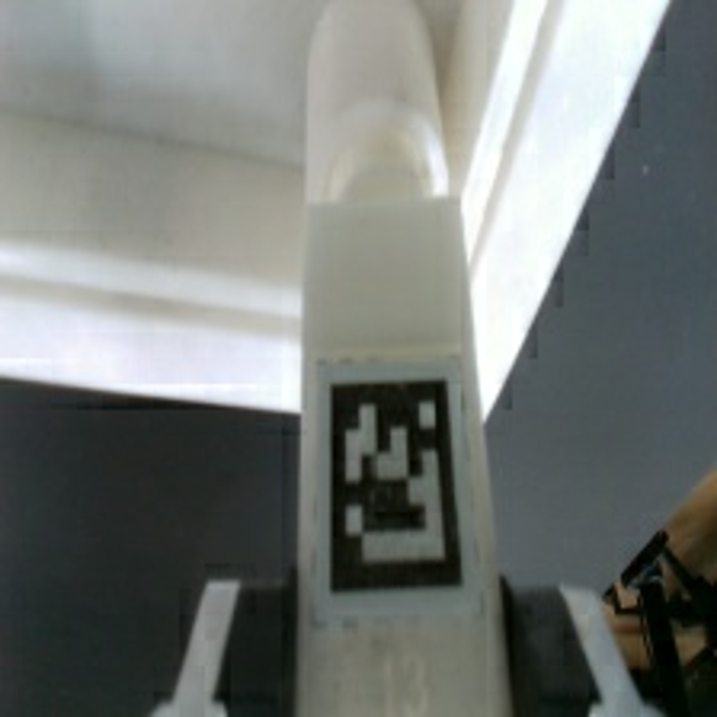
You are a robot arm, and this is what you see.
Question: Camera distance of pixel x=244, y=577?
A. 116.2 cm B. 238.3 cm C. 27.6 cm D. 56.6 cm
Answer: C

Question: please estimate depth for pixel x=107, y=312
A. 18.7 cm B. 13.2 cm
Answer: B

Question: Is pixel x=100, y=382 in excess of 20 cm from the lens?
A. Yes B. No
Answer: B

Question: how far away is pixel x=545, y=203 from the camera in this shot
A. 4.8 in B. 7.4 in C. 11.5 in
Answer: A

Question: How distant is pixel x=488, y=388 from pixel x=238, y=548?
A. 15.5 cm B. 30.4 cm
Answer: A

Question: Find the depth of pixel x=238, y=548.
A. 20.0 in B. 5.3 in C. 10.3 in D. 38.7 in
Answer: C

